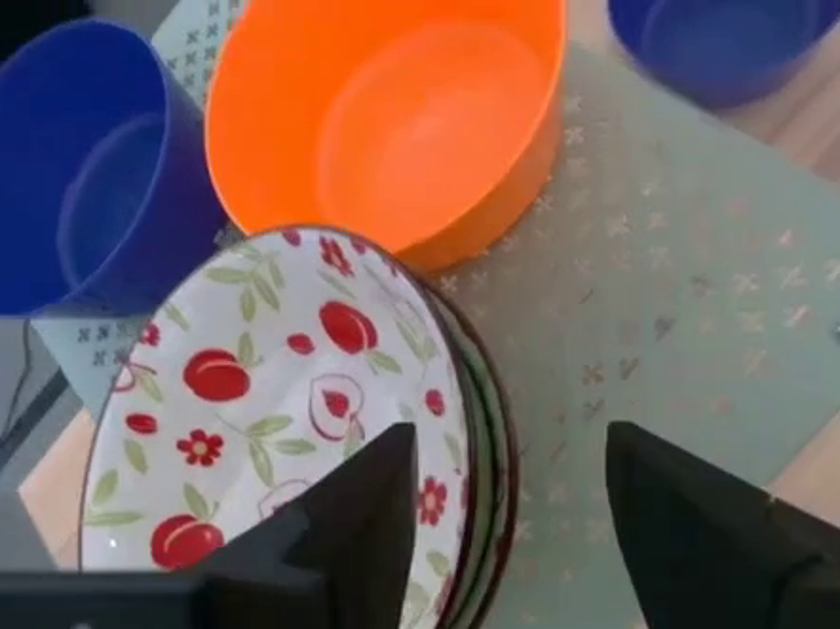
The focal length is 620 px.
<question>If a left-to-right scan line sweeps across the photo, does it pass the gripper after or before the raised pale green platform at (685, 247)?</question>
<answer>before</answer>
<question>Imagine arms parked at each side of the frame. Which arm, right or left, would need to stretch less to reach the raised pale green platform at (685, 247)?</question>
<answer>right</answer>
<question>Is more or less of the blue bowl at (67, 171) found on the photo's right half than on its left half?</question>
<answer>less</answer>
